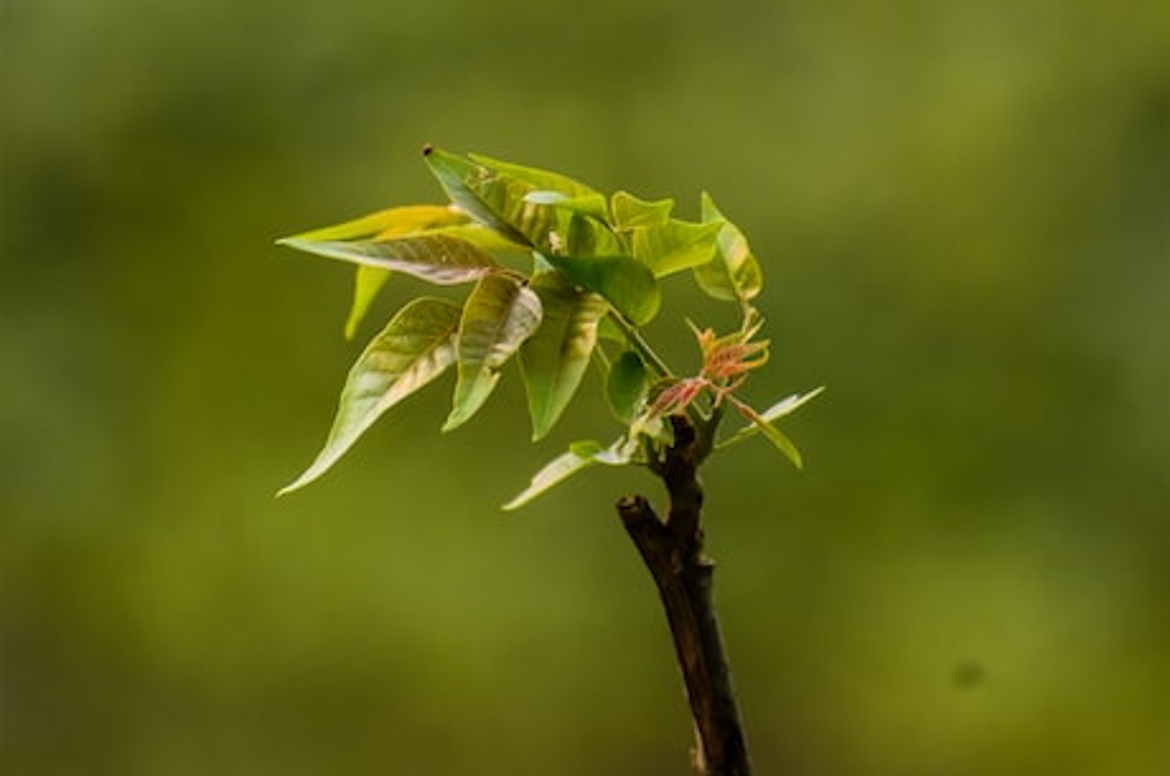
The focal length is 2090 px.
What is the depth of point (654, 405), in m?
0.522
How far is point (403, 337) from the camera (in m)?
0.526
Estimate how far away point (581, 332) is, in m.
0.525
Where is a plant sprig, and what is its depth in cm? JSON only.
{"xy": [545, 309], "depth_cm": 52.8}
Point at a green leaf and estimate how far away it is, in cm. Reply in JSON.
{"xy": [410, 255], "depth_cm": 53.7}
